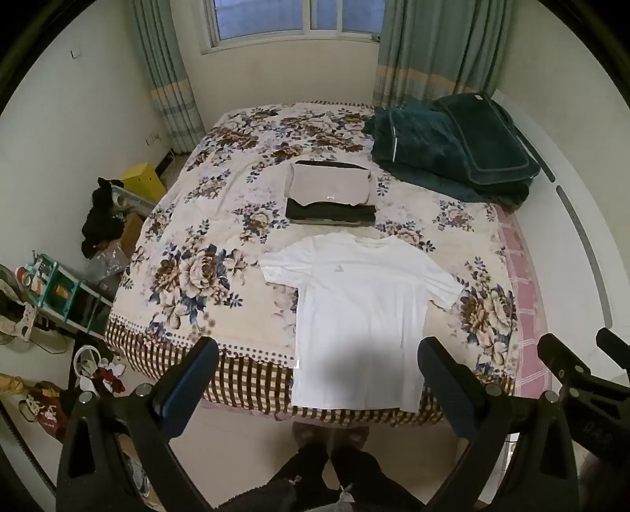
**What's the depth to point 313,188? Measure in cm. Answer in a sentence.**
In camera coordinates, point 313,188 has a depth of 73.6 cm.

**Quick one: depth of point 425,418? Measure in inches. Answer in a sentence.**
Point 425,418 appears at a camera distance of 22.4 in.

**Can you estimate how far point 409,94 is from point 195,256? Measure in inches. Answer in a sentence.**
The segment joining point 195,256 and point 409,94 has a length of 64.6 in.

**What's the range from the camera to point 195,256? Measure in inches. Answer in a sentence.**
Point 195,256 lies at roughly 32.2 in from the camera.

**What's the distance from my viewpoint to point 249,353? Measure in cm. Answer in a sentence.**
Seen from the camera, point 249,353 lies at a depth of 66.6 cm.

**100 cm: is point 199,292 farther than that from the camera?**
no

